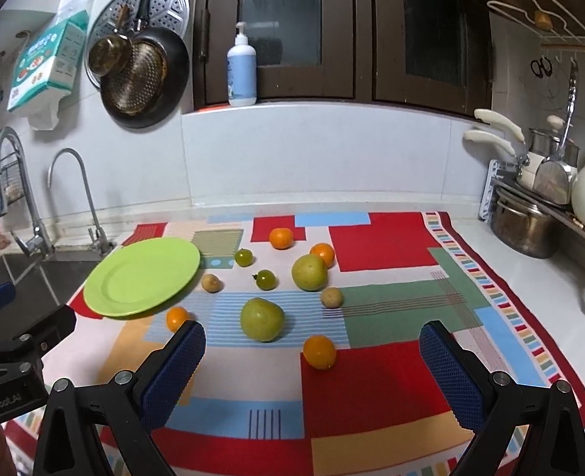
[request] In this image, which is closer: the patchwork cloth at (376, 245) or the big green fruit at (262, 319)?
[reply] the big green fruit
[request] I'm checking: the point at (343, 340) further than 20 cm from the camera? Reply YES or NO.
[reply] YES
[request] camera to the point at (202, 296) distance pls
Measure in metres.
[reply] ~0.352 m
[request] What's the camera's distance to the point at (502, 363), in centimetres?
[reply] ~20.5 cm
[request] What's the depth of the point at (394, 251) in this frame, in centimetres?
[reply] ~44.1 cm
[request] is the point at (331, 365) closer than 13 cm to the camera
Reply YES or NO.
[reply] NO
